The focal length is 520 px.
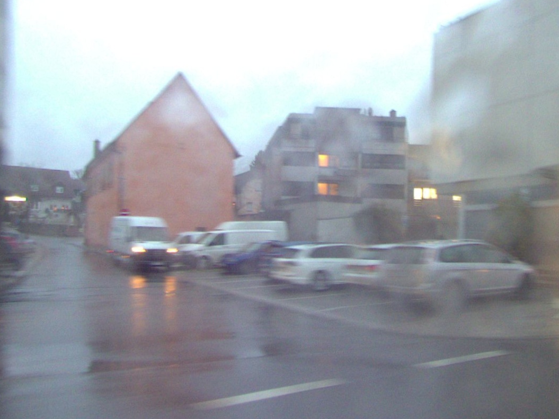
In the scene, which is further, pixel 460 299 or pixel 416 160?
pixel 416 160

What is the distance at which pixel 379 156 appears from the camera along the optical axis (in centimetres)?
5252

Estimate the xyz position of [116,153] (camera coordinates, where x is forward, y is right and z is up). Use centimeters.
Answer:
(3468, -1077, 354)

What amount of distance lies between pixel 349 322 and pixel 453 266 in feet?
10.3

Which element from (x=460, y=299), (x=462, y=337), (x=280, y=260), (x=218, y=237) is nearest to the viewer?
(x=462, y=337)

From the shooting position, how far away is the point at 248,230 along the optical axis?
27.2 meters

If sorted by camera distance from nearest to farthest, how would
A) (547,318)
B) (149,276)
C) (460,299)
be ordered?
(547,318)
(460,299)
(149,276)

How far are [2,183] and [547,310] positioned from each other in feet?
53.2

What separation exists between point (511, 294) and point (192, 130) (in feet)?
91.5

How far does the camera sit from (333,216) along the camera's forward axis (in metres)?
35.4

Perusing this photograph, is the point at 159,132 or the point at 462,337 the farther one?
the point at 159,132

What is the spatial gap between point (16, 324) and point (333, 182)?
46.1 meters

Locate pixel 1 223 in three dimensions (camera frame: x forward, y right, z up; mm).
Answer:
(17296, -9200, -455)

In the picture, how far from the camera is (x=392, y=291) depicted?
12.0 m

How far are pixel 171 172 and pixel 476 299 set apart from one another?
89.0 ft

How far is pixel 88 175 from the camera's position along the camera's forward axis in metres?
47.3

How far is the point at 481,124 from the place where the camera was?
23364mm

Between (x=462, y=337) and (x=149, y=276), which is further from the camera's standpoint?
(x=149, y=276)

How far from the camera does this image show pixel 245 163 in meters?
44.7

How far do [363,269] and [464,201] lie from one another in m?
11.9

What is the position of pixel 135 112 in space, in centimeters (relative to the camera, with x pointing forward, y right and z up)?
(3531, -967, 628)

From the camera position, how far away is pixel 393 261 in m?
12.2

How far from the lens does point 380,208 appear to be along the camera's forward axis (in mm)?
28543
